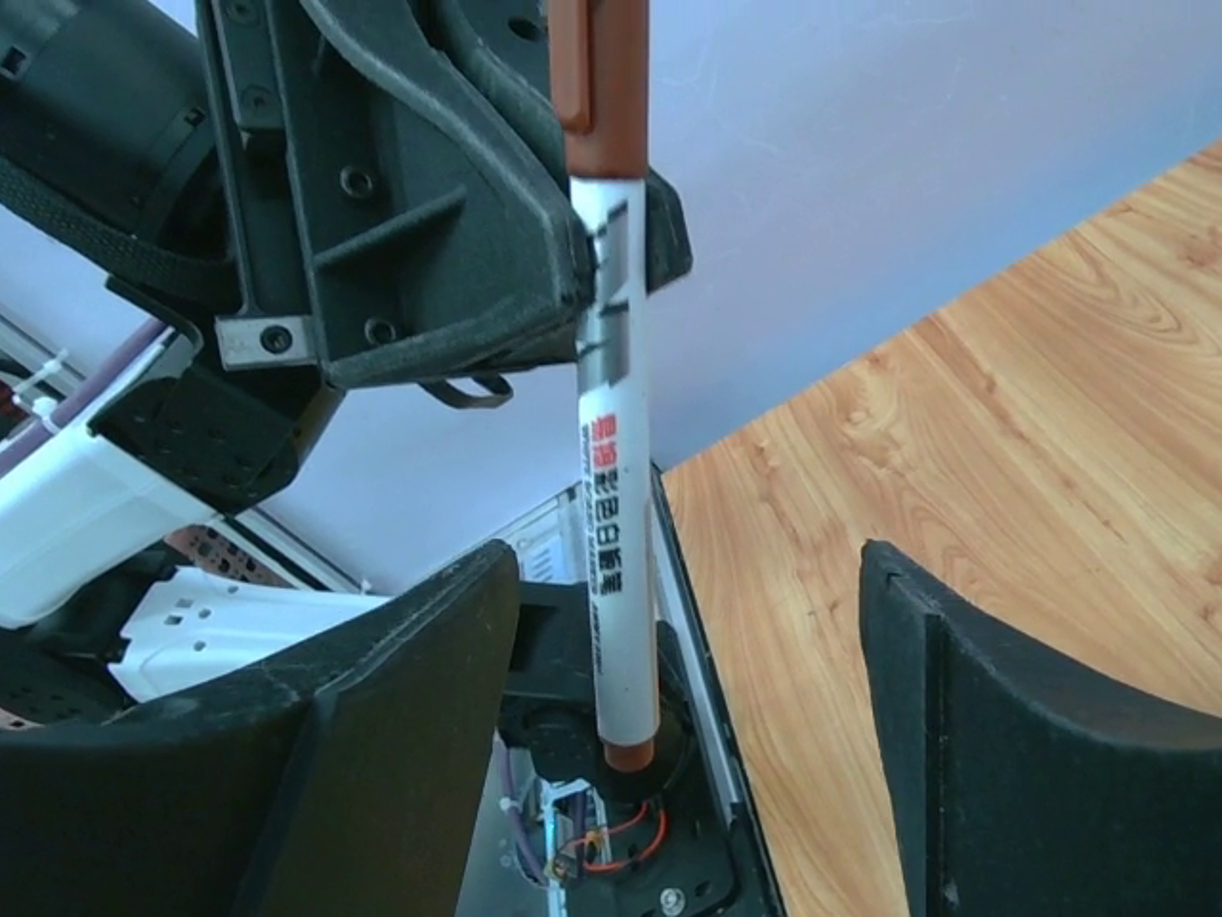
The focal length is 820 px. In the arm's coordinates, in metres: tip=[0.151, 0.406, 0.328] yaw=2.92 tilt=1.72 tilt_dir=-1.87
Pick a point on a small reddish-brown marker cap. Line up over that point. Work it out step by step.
Small reddish-brown marker cap: pixel (594, 138)
Going straight down, the gripper lands at: (687, 561)
Gap right in the image ≈ 0.023 m (measured in the arm's xy plane; from this camera angle, the point appears left of the landing spot)
Gap up in the image ≈ 0.005 m
Image right, in the arm's axes = (cos(yaw), sin(yaw)) = (cos(2.92), sin(2.92)) = (-0.976, 0.220)
Image up, in the arm's axes = (-sin(yaw), cos(yaw)) = (-0.220, -0.976)
Move = gap right × image right + gap up × image up = 0.023 × (-0.976, 0.220) + 0.005 × (-0.220, -0.976) = (-0.024, 0.000) m
Target = tip + move = (0.151, 0.406) + (-0.024, 0.000) = (0.127, 0.406) m
Distance to move = √((-0.024)² + 0.000²) = 0.024 m
Lined up already (within 0.02 m)? 0.024 ≥ 0.02, so no
